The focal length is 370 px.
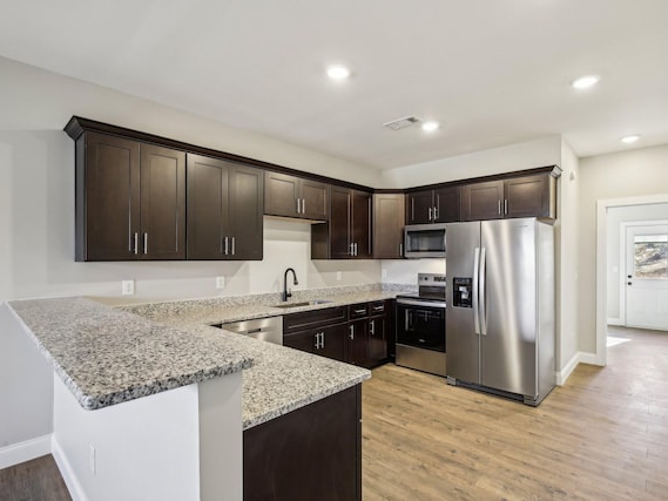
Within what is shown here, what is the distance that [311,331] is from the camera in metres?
3.67

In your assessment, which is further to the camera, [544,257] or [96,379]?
[544,257]

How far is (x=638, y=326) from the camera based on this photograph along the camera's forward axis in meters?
6.81

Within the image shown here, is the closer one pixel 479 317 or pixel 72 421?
pixel 72 421

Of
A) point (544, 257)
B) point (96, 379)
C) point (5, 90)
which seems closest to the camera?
point (96, 379)

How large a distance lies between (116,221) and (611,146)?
518 centimetres

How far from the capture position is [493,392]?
369 cm

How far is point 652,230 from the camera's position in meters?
6.65

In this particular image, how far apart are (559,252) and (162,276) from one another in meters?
4.07

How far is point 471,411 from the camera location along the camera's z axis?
3277mm

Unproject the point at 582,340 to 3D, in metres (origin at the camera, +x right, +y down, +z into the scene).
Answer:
(3.27, 1.19, 4.69)

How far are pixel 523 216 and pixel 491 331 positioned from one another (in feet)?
4.19

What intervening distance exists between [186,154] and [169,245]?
766 millimetres

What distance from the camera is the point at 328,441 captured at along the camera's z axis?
1.34 m

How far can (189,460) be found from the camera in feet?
2.95

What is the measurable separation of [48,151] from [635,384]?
587cm

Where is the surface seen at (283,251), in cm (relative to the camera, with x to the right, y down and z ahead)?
(-57, 1, 421)

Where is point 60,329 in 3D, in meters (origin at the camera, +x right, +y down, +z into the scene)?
(-1.03, 0.30, 1.41)

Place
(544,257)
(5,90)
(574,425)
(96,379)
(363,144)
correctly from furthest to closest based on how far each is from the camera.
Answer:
(363,144), (544,257), (574,425), (5,90), (96,379)

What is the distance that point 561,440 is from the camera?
2732 mm

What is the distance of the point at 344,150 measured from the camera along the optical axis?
14.9 ft

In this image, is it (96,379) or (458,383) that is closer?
(96,379)

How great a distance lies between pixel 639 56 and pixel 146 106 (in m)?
3.65
